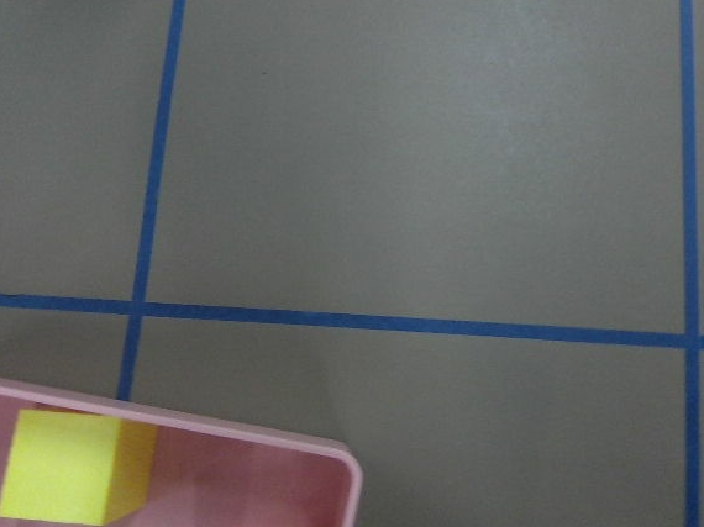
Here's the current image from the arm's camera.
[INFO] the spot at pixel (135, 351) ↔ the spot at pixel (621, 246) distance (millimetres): 357
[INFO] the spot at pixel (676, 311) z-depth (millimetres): 396
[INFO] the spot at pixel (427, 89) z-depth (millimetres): 434
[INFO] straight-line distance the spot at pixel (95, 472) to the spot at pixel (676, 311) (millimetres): 393
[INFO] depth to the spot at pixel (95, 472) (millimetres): 336
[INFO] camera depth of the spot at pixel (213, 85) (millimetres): 443
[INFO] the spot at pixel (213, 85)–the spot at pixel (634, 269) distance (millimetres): 343
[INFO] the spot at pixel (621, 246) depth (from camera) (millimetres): 406
